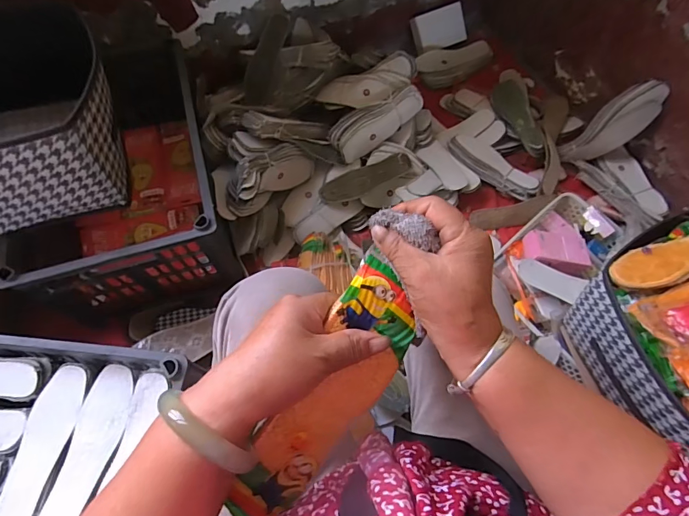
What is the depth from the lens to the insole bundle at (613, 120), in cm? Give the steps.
Edges: (569, 162), (665, 82)
True size across the view ≈ 29.0 cm
Size in the image = √((665 - 569)² + (162 - 82)²) = 125 px
Focal length ≈ 410 px
Depth = focal length × true size / size in the image = 410 × 29.0 / 125 = 95.1 cm
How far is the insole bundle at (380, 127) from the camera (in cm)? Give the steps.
Edges: (336, 149), (417, 89)
True size across the view ≈ 23.2 cm
Size in the image = √((417 - 336)² + (149 - 89)²) = 101 px
Depth = focal length × true size / size in the image = 410 × 23.2 / 101 = 94.2 cm
